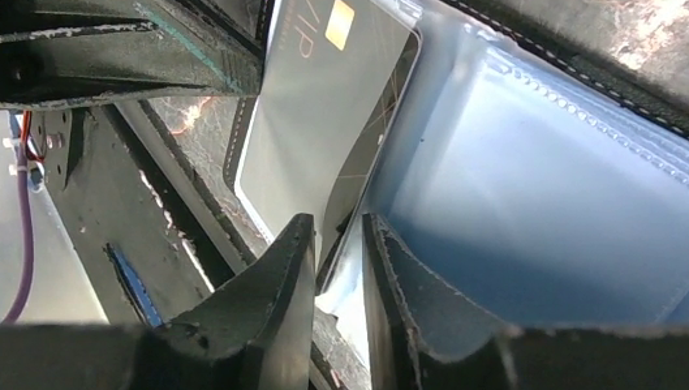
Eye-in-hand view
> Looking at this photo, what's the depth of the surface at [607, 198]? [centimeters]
10.5cm.
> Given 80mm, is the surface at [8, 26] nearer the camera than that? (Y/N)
N.
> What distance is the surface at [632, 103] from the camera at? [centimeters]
10.1cm.
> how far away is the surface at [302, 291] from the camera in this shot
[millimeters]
104mm.
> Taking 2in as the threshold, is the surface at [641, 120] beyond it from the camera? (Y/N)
Y.
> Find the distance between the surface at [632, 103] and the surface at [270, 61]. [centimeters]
10.6cm.
